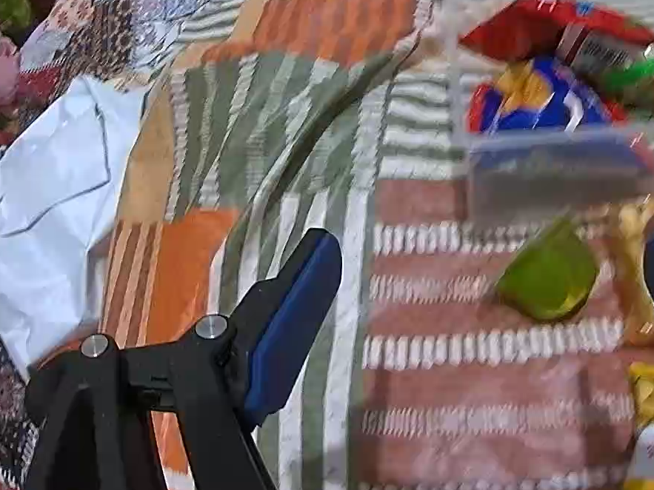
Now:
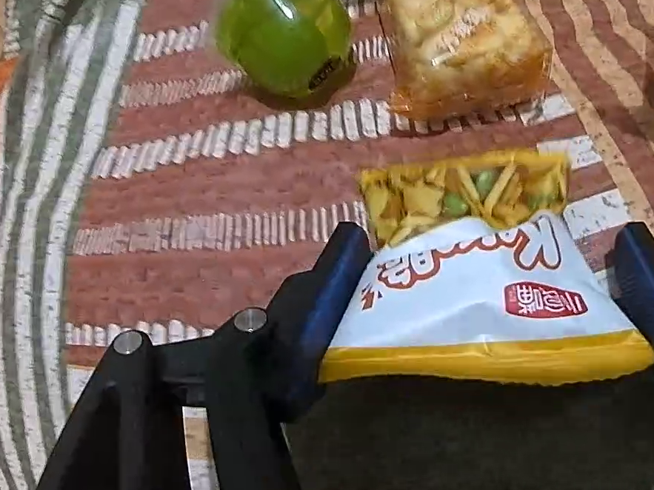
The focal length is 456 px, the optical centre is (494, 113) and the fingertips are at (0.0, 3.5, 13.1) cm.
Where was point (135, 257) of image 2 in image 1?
[434, 438]
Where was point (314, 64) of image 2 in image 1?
[574, 300]
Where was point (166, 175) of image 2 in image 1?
[446, 373]
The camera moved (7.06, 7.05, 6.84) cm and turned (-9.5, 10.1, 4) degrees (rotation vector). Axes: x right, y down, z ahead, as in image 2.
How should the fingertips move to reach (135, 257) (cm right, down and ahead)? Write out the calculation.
In image 1: (434, 438)
Lens distortion: too large to triangulate
Depth ≈ 11.1 cm
Right of the camera ≈ -12.0 cm
Down from the camera ≈ 4.8 cm
Offset = (right, down, depth) − fingertips = (-12.0, 4.8, 11.1) − (0.0, 3.5, 13.1) = (-12.0, 1.3, -2.0) cm
If I closed now, would that point be between the fingertips? no
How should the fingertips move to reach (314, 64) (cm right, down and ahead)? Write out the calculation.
In image 1: (574, 300)
Lens distortion: too large to triangulate
Depth ≈ 15.2 cm
Right of the camera ≈ -6.4 cm
Down from the camera ≈ -1.7 cm
Offset = (right, down, depth) − fingertips = (-6.4, -1.7, 15.2) − (0.0, 3.5, 13.1) = (-6.4, -5.2, 2.1) cm
If I closed now, would that point be between the fingertips? no
